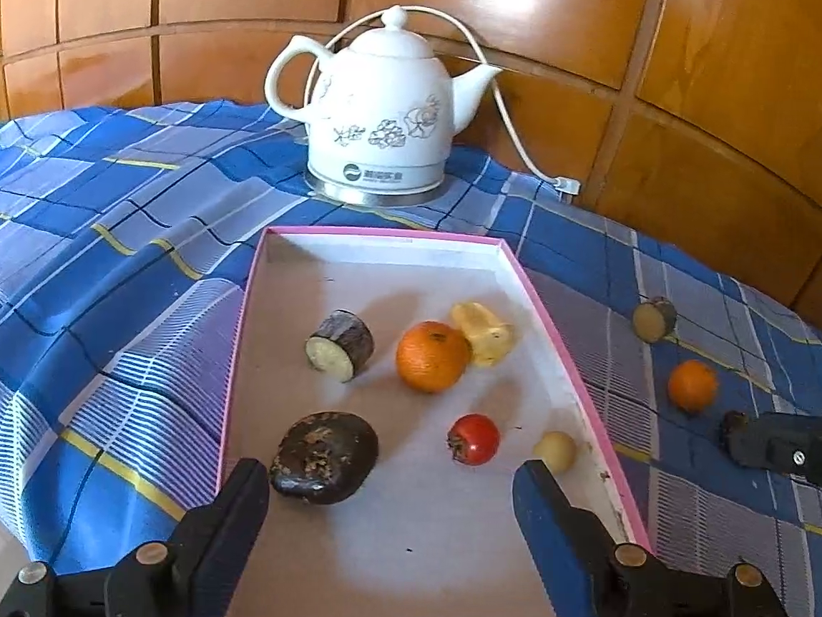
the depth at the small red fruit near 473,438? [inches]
approx. 8.2 inches
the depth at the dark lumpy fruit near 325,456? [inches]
approx. 7.2 inches
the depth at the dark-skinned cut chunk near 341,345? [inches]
approx. 9.2 inches
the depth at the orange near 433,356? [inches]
approx. 9.1 inches
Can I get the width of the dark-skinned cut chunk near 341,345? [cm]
approx. 3.3 centimetres
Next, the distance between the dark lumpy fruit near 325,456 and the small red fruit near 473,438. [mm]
approx. 73 millimetres
